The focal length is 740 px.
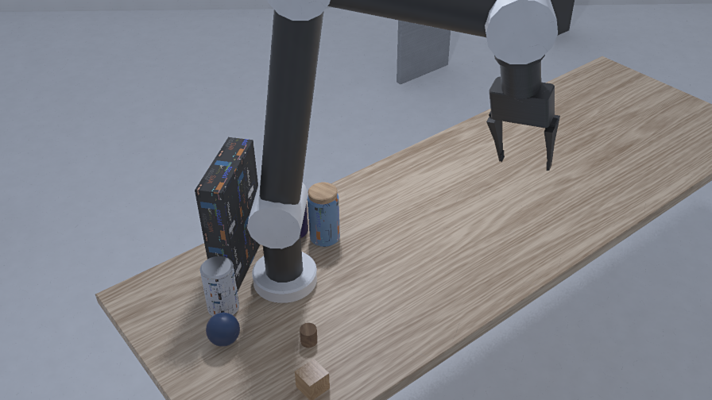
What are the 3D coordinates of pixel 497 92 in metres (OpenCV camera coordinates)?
(0.241, -0.183, 1.250)

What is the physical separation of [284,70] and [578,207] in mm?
899

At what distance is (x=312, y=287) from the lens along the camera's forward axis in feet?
5.186

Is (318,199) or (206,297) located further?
(318,199)

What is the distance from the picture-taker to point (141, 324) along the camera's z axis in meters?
1.518

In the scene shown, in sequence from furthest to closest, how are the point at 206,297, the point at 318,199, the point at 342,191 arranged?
1. the point at 342,191
2. the point at 318,199
3. the point at 206,297

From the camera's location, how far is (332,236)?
168.1cm

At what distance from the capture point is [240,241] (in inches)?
61.50

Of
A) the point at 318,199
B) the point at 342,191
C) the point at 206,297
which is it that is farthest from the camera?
the point at 342,191

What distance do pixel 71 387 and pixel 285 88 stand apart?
169.9 cm

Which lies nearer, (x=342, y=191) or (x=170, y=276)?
(x=170, y=276)

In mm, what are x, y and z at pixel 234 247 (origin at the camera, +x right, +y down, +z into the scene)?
(-252, 98, 1531)

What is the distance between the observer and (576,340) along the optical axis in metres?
2.631

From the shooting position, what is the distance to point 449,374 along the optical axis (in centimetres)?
251.8

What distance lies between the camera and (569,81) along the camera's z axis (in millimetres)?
2291

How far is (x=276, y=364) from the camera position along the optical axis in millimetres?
1432

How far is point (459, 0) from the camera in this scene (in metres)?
1.117

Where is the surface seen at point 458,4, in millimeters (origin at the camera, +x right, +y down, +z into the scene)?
(156, -297, 1117)

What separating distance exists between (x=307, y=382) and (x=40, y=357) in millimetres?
1630

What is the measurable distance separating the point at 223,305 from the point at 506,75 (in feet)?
2.387

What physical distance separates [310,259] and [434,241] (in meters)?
0.299

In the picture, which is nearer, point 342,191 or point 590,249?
point 590,249

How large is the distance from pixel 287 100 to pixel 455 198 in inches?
27.10
